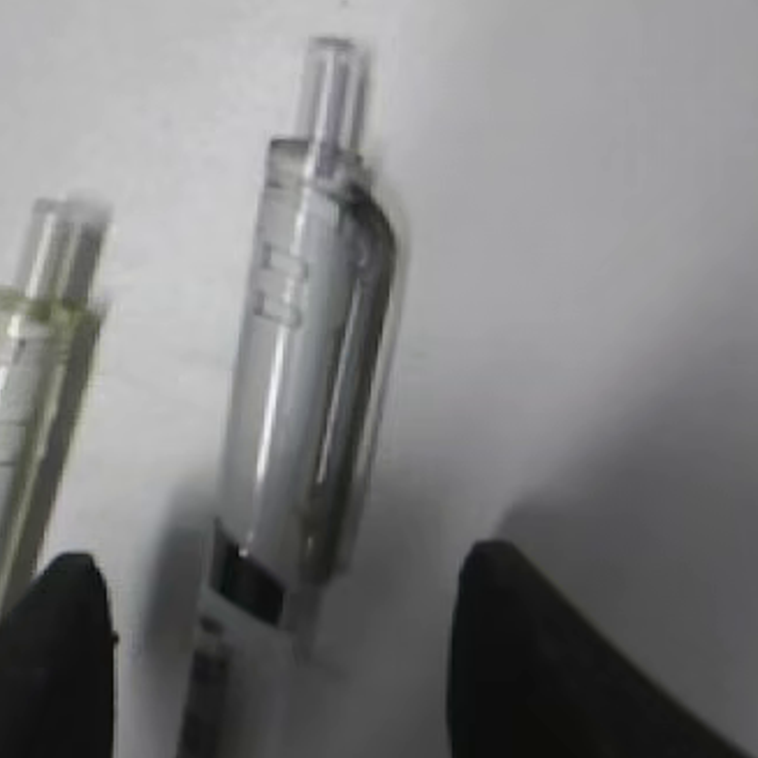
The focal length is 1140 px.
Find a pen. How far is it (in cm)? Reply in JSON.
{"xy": [307, 374], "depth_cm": 11.6}
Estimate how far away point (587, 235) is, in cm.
11.5
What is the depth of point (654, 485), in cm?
12.0
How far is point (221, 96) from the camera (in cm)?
11.7
